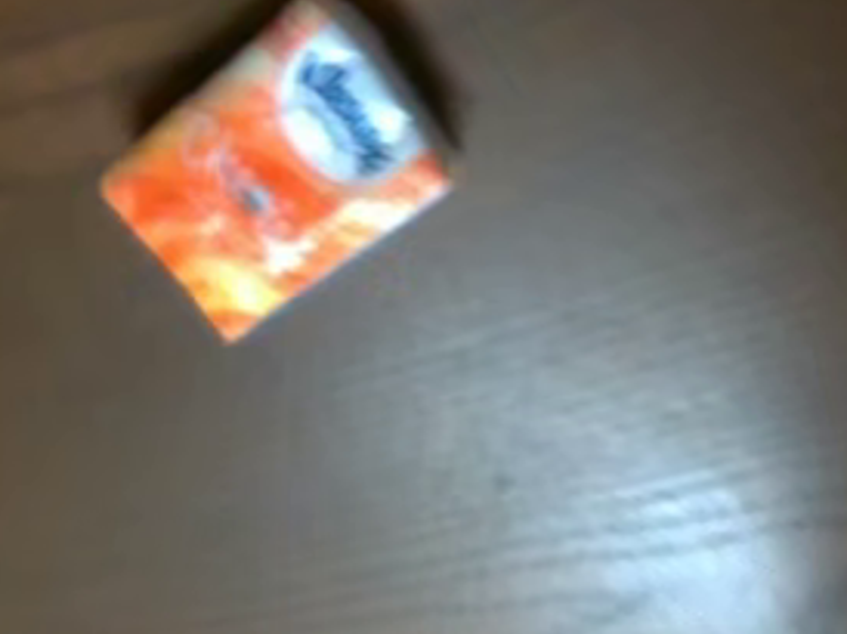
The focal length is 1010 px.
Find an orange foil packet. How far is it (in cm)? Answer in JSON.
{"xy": [289, 165], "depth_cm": 23.6}
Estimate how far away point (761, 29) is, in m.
0.233
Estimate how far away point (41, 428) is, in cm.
32.4
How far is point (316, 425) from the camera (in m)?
0.307
